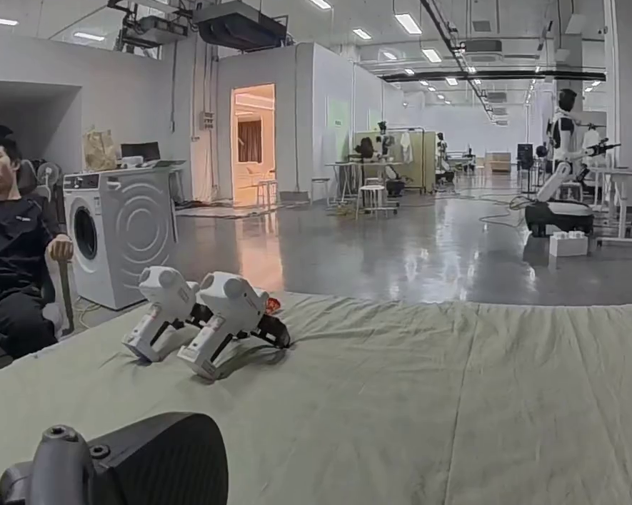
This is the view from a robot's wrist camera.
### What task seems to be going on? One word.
Unclear

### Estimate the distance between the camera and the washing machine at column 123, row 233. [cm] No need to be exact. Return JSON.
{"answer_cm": 241}

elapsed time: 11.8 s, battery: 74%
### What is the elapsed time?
The elapsed time is 11.8 s.

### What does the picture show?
A large indoor workspace with two white gripper-like devices on a pale green cloth, a seated person and a washing machine at left, and a robot in the background at right.

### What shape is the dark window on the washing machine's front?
Round

